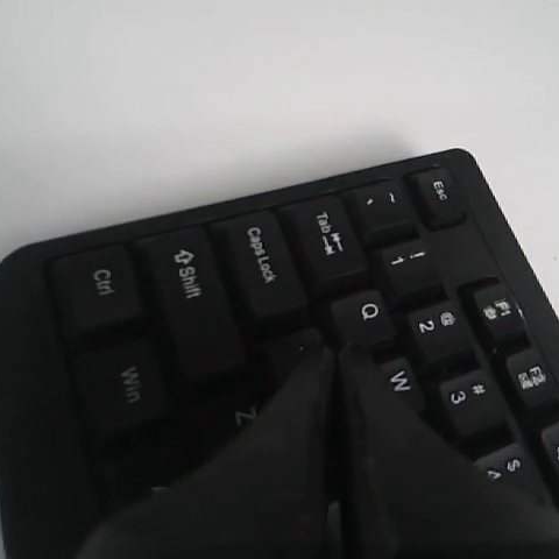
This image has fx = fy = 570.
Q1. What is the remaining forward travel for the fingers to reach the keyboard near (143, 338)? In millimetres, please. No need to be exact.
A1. approximately 16 mm

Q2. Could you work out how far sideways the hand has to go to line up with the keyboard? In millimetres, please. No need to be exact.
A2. left by 43 mm

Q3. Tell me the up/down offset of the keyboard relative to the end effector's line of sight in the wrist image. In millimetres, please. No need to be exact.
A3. up by 10 mm

